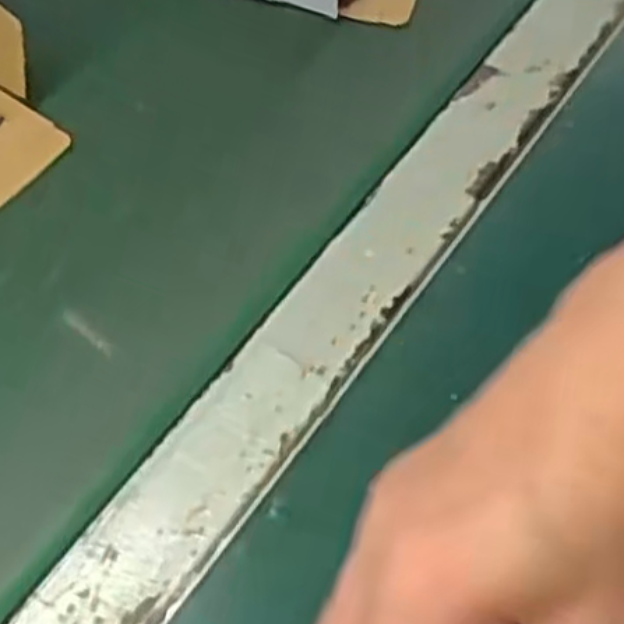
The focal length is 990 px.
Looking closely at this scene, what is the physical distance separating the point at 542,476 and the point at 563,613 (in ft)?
0.106

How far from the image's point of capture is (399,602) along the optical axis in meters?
0.241

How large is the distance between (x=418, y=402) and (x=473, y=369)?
2.7cm

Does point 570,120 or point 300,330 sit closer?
point 300,330

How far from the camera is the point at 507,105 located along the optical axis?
458 millimetres

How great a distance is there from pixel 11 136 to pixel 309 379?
7.28 inches

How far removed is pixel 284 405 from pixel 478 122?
0.167 meters

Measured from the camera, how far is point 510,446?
242 millimetres

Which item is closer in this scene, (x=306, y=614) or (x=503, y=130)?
(x=306, y=614)

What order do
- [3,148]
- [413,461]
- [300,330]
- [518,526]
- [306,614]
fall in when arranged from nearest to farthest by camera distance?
1. [518,526]
2. [413,461]
3. [306,614]
4. [300,330]
5. [3,148]

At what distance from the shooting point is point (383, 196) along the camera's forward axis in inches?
16.64

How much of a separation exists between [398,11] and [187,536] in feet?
0.939

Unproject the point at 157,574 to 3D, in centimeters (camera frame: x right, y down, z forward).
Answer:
(-5.3, 8.9, 33.5)

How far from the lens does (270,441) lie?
363 mm

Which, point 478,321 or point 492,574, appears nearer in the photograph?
point 492,574

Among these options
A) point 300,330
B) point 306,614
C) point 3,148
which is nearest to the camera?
point 306,614

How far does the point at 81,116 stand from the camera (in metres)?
0.455

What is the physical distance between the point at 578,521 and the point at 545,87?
282mm

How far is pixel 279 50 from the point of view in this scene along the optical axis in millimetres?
496

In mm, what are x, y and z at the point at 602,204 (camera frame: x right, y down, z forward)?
(124, -46, 428)

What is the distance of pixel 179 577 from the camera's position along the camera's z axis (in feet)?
1.100

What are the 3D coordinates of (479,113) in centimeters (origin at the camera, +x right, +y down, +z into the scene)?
(7.6, -9.0, 45.2)

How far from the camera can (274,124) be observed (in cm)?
45.9
